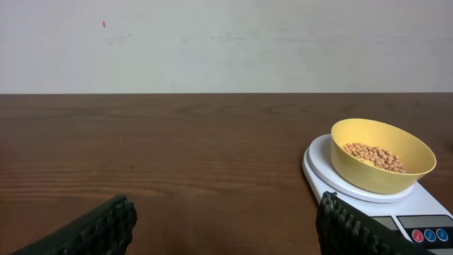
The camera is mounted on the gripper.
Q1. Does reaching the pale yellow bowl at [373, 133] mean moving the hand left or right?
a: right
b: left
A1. a: right

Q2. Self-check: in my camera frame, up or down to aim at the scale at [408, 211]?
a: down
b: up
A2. a: down

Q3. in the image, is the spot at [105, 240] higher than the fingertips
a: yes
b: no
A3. b: no

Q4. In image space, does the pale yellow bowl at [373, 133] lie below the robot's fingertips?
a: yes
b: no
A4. b: no

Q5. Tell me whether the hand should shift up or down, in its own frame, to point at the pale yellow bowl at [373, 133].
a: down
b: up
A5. a: down

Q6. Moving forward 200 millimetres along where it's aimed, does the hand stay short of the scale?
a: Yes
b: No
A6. b: No

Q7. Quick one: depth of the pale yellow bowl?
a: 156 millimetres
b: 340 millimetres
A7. b: 340 millimetres

